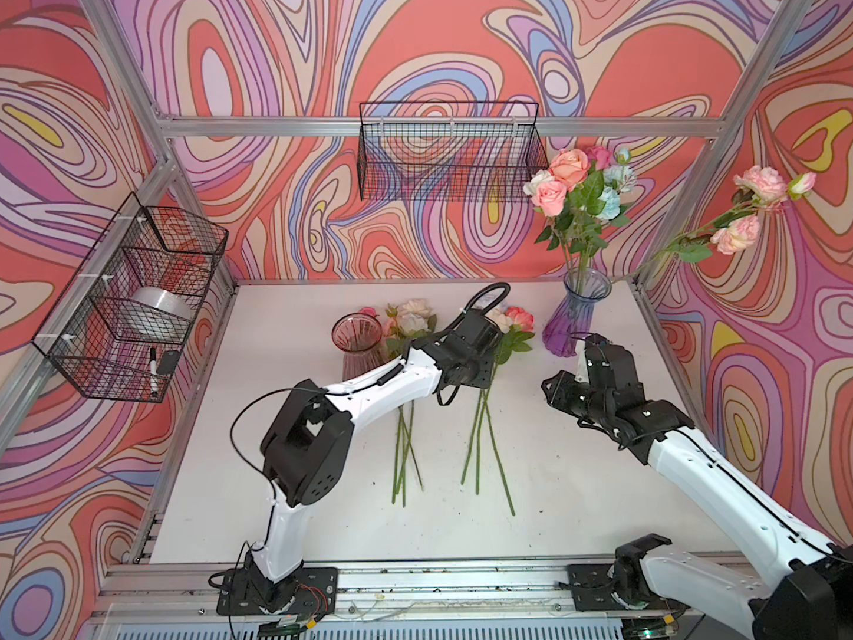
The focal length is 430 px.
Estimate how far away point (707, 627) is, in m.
0.69
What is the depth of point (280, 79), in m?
0.87
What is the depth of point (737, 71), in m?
0.86
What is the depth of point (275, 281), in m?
1.27
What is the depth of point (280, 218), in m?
1.12
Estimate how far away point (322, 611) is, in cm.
72.4
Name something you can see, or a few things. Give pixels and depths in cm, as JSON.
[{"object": "hot pink rose stem", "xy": [601, 157], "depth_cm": 88.5}, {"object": "salmon pink rose stem", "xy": [569, 167], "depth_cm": 77.9}, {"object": "silver tape roll", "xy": [152, 302], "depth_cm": 74.7}, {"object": "aluminium base rail", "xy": [516, 607], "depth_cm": 73.8}]
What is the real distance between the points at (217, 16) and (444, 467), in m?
0.96
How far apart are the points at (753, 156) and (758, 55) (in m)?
0.18
